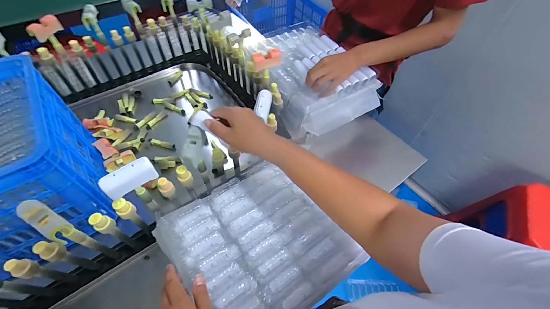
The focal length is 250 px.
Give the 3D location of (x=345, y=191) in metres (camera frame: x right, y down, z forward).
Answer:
(0.099, 0.052, 0.353)

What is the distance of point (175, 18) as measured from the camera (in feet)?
2.75

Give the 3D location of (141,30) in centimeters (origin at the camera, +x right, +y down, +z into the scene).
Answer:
(-43.9, -40.5, 82.2)

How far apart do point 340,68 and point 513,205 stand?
89.0 centimetres

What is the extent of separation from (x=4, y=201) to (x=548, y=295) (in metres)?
0.69

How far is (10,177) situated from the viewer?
0.39 m

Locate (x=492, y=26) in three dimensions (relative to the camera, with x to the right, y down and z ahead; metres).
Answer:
(0.885, -0.524, 1.023)

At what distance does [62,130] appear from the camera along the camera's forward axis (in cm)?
53.9

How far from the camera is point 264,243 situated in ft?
1.54

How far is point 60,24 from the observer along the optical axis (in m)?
0.69

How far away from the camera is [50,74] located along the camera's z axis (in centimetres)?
74.4

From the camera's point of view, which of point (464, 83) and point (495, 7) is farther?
point (464, 83)

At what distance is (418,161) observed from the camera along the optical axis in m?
0.78

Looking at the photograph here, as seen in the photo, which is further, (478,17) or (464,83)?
(464,83)

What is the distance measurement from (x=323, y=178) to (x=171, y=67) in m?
0.84

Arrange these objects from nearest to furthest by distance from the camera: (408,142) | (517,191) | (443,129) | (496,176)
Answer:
(517,191), (496,176), (443,129), (408,142)

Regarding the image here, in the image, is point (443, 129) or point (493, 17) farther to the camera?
point (443, 129)

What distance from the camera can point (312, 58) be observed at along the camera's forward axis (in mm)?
773

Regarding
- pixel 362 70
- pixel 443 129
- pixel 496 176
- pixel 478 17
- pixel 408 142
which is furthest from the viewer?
pixel 408 142

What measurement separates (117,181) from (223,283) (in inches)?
9.50

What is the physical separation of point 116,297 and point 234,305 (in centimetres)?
38.2

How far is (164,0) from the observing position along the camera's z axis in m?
0.77

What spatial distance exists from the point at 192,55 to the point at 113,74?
0.898 feet
